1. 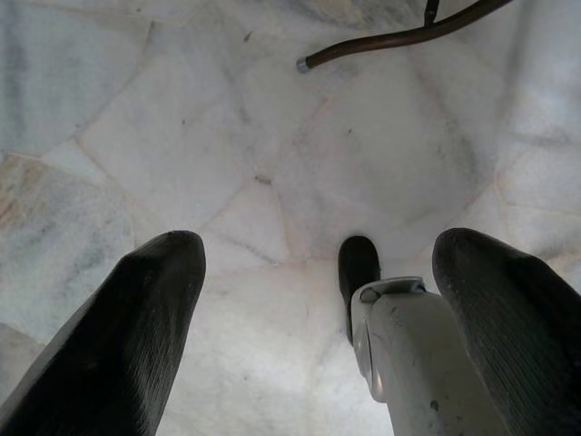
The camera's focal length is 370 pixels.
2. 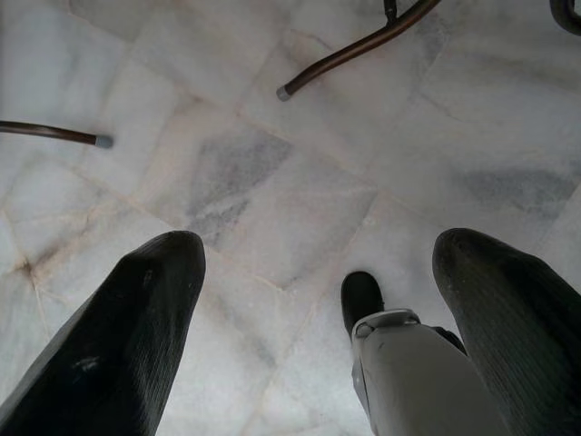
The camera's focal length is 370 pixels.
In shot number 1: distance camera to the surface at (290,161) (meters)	0.680
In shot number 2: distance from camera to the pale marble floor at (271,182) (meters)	0.698
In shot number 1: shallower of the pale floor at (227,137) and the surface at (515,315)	surface at (515,315)
